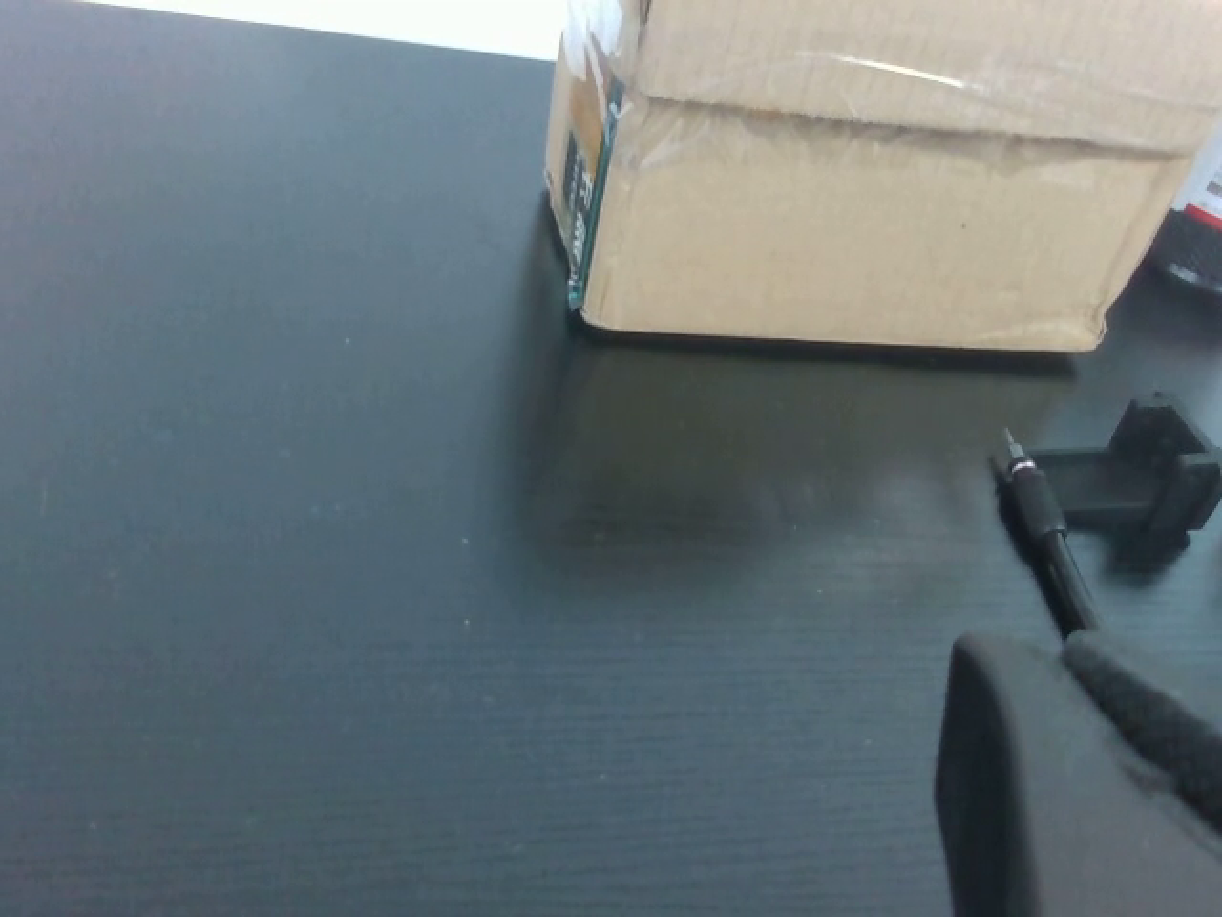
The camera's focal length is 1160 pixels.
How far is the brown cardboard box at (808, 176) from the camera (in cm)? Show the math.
Actual size ≈ 22.8 cm
Endpoints: (545, 176), (1186, 176)
Size in pixels = 1186 − 545 = 641 px
Distance from the camera = focal length × actual size / size in pixels = 1160 × 22.8 / 641 = 41.3 cm
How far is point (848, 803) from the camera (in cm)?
27.1
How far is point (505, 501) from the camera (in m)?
0.330
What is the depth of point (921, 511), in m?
0.360
